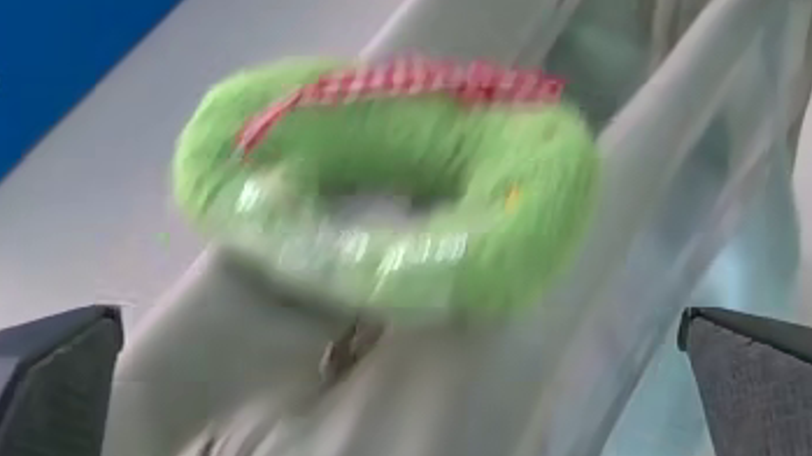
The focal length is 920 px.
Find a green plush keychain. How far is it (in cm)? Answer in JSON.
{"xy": [482, 147], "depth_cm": 15.6}
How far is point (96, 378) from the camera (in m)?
0.095
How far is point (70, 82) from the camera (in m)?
0.435
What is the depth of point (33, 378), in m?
0.078
